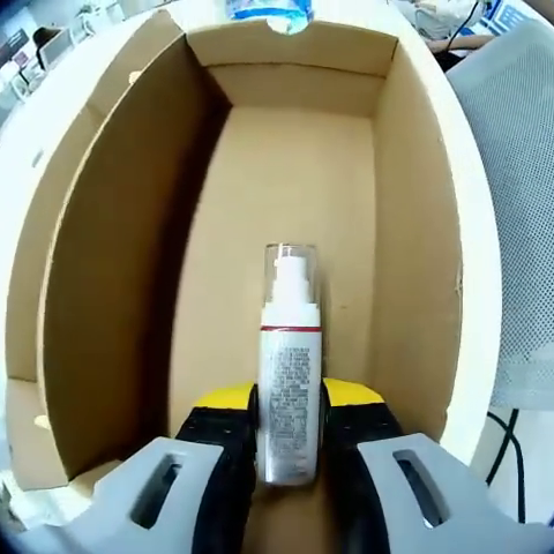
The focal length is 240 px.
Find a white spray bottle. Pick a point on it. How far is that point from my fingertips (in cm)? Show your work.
Where the fingertips would meet: pixel (285, 368), depth ≈ 12.4 cm
White spray bottle: pixel (291, 392), depth ≈ 9.4 cm
Forward = object depth - fingertip depth = 9.4 - 12.4 = -3.0 cm
Right of the fingertips ≈ 0.3 cm
Down from the fingertips ≈ -0.1 cm
Straight-line distance = √(forward² + right² + down²) = √((-3.0)² + 0.3² + (-0.1)²) = 3.0 cm
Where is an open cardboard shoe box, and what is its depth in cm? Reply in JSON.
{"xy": [293, 173], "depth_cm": 16.6}
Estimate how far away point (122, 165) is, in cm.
9.7
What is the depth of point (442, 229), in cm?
7.5
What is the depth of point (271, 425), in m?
0.088
